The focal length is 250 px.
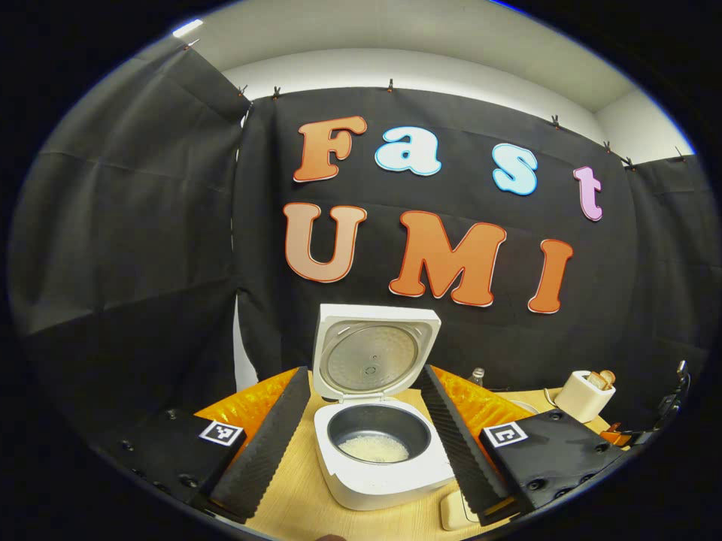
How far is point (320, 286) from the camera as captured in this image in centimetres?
85.0

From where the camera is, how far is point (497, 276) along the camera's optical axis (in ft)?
2.35

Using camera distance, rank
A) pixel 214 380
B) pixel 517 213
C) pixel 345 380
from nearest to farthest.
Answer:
pixel 345 380, pixel 517 213, pixel 214 380

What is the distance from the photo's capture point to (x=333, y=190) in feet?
2.61

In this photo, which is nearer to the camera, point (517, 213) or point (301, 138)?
point (517, 213)

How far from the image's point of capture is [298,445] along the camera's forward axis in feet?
1.43

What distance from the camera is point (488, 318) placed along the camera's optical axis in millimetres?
733

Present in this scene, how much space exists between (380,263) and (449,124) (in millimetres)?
659

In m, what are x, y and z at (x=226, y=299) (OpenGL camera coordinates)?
(-0.540, -0.130, -0.849)

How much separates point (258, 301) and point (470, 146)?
42.29 inches

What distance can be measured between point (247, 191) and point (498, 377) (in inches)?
51.50

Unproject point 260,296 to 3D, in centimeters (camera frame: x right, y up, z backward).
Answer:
(-41.2, -12.0, -92.3)

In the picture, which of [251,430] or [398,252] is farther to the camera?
[398,252]

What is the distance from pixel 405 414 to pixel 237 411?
46.0cm

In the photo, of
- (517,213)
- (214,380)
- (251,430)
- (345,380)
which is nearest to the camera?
(251,430)

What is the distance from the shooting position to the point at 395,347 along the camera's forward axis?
429 millimetres

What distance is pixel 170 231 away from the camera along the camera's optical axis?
544 mm

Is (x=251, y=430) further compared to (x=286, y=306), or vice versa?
(x=286, y=306)

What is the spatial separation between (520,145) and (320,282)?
987 mm

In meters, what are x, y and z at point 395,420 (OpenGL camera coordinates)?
(0.078, -0.383, -0.440)

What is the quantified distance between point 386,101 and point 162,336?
1234mm

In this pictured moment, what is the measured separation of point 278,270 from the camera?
2.962 feet

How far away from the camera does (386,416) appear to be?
1.482ft
